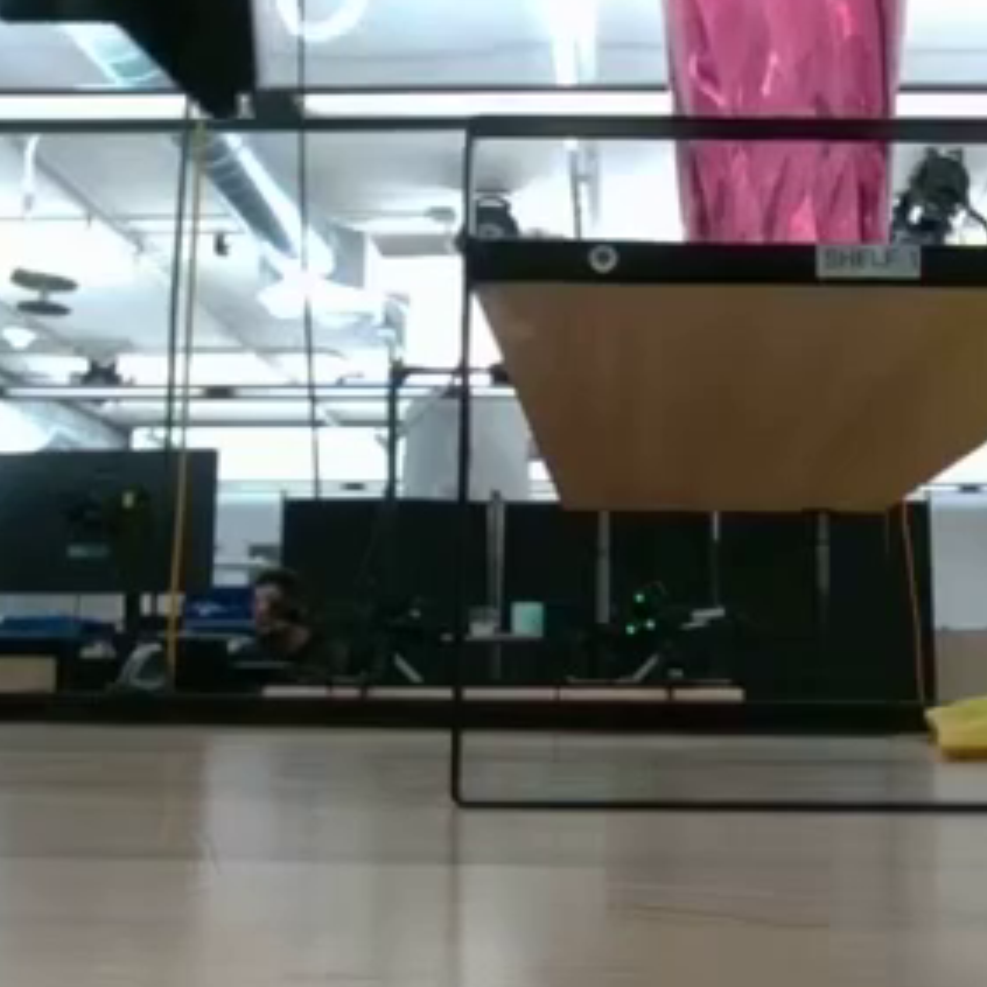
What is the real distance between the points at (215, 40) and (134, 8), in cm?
3.5
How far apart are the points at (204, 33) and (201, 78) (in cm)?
2.1
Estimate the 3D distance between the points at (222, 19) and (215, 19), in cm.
0.2
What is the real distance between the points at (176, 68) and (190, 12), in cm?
2.5
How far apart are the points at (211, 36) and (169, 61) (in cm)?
2.8
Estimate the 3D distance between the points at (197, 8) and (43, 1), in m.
0.120
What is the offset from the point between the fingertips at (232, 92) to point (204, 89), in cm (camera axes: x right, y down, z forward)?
-1.0, -0.2, 0.2
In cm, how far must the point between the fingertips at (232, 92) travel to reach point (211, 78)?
1.1
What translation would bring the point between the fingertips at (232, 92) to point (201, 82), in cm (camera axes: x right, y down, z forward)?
-1.1, -0.4, 0.2
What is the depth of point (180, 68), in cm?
36.2
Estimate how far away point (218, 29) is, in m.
0.344
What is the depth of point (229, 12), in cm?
34.6
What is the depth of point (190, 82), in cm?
36.3
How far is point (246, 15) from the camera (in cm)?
35.0
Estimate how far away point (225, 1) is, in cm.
34.5
